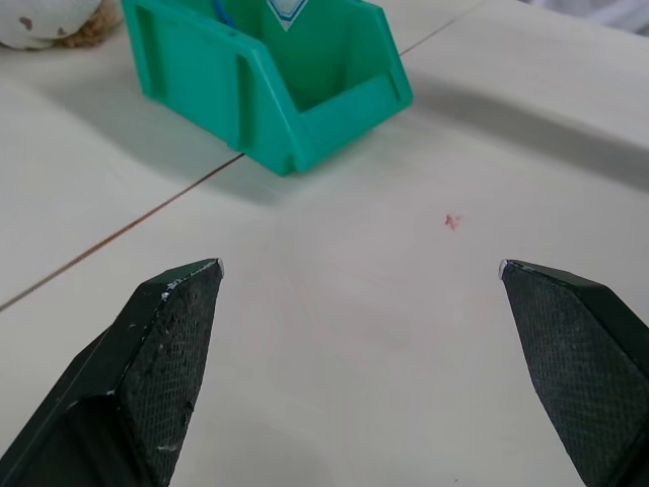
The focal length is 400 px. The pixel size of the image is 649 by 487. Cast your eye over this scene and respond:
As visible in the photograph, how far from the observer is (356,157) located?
0.27 meters

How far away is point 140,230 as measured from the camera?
0.20 metres

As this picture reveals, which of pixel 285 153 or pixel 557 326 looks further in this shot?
pixel 285 153

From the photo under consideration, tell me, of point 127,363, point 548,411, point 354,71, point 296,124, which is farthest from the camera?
point 354,71

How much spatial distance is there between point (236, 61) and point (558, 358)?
199mm

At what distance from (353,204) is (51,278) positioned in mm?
155

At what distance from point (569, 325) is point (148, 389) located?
0.247 feet

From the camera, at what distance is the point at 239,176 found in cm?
24.1

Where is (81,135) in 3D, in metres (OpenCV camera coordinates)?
(-0.154, -0.070, 0.252)

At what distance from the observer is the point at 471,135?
0.30 m

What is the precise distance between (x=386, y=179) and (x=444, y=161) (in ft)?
0.16

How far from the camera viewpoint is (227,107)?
0.23 meters

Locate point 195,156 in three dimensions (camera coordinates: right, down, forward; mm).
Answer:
(-80, -55, 250)

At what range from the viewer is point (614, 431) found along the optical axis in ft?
0.21

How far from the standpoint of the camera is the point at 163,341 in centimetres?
6.8

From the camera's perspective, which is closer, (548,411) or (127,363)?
(127,363)

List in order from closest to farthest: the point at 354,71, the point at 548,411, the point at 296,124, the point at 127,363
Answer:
the point at 127,363, the point at 548,411, the point at 296,124, the point at 354,71

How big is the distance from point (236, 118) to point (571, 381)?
0.21m

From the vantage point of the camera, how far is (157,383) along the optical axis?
6.6 cm

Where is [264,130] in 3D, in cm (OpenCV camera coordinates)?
(-3.4, -6.5, 22.6)

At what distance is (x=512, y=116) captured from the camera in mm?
331

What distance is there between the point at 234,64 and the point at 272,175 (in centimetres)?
6.5

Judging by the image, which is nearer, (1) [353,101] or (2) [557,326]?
(2) [557,326]
